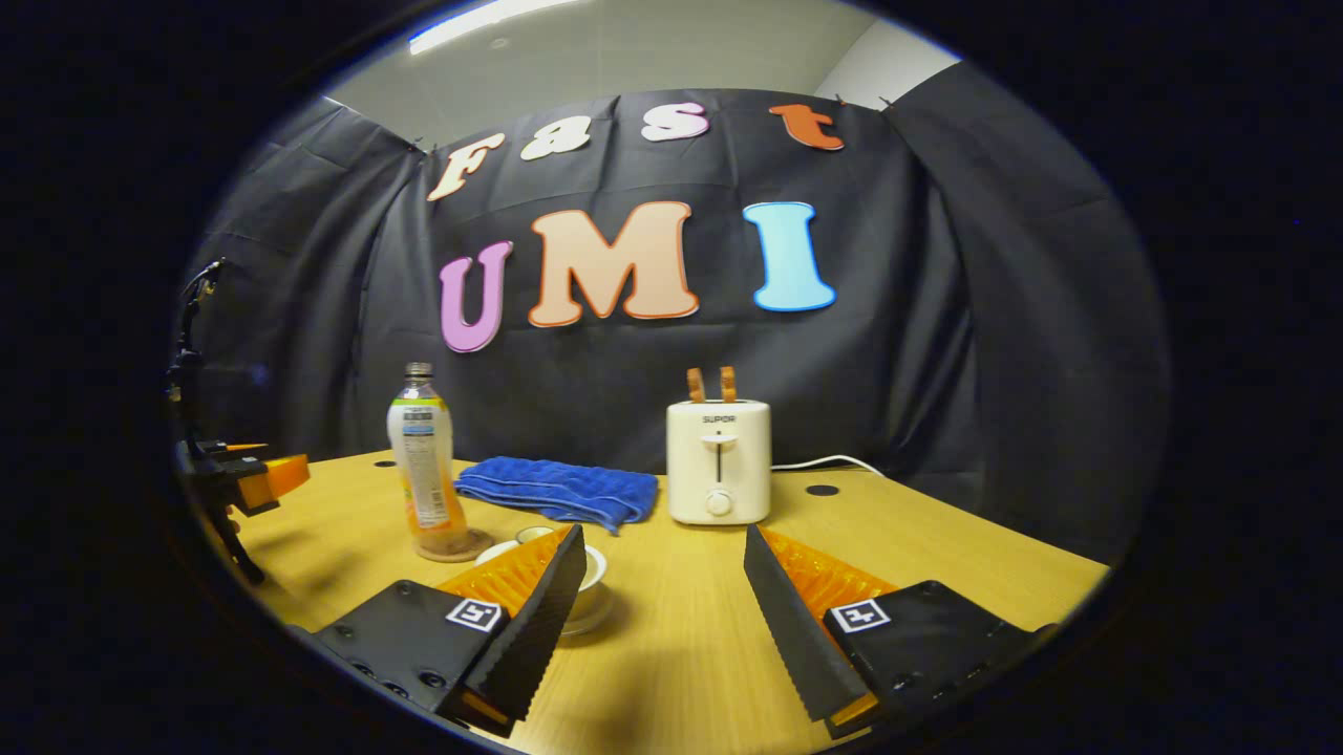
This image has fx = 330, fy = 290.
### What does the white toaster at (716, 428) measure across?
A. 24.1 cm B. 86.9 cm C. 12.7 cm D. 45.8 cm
C

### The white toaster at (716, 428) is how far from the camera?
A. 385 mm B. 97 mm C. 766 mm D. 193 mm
A

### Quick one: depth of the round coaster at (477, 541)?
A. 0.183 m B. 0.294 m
B

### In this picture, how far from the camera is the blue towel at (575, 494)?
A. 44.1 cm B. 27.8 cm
A

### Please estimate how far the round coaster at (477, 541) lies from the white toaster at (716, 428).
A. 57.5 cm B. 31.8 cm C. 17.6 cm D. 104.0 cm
B

